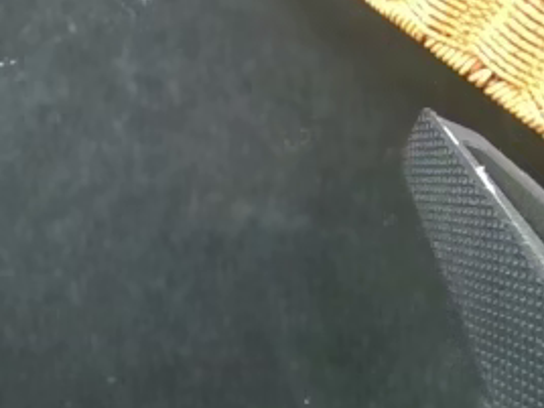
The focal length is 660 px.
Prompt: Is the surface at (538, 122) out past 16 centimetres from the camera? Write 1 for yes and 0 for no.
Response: 1

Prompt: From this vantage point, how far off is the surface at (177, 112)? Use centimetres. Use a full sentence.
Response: The distance between the lens and the surface at (177, 112) is 27.7 centimetres.

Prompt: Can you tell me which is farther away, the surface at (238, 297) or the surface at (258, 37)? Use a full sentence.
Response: Measured from the camera, the farther of the surface at (238, 297) and the surface at (258, 37) is the surface at (258, 37).

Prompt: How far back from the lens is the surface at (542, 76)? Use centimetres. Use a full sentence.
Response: The estimated depth of the surface at (542, 76) from the camera is 26.0 centimetres.

